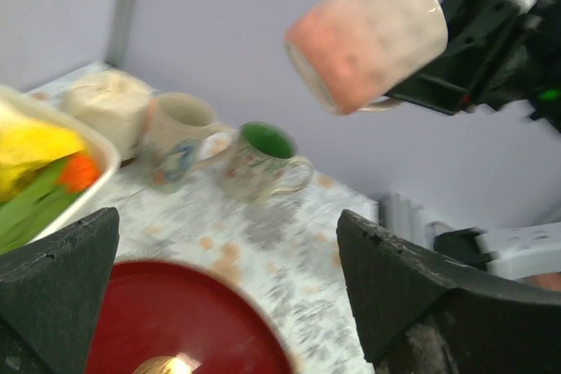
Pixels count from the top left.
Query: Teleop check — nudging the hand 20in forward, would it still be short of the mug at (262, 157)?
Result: No.
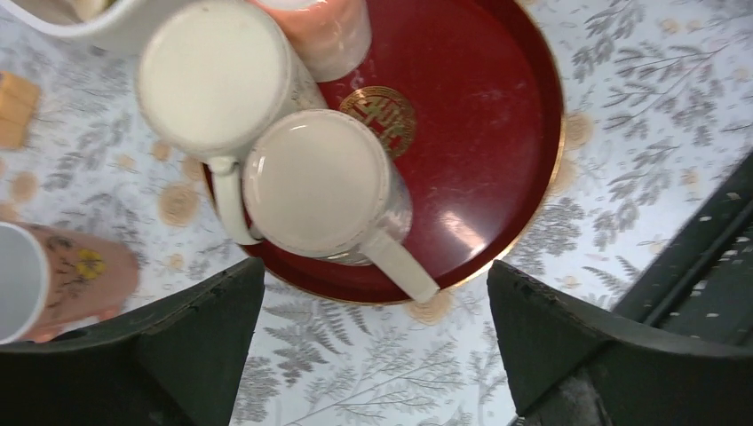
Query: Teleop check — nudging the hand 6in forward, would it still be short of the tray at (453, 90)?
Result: Yes.
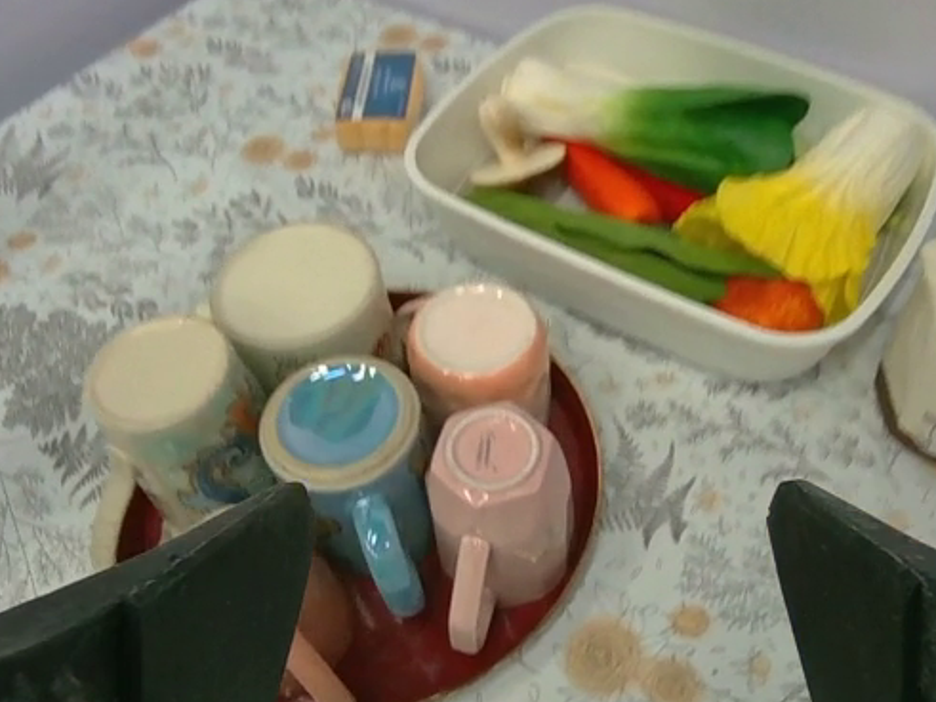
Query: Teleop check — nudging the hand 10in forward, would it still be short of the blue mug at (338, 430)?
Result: No.
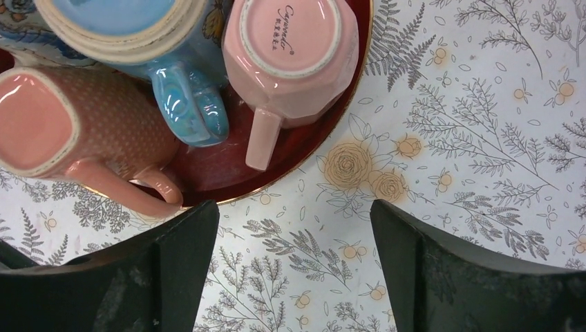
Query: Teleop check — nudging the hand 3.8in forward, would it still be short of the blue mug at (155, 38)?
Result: No.
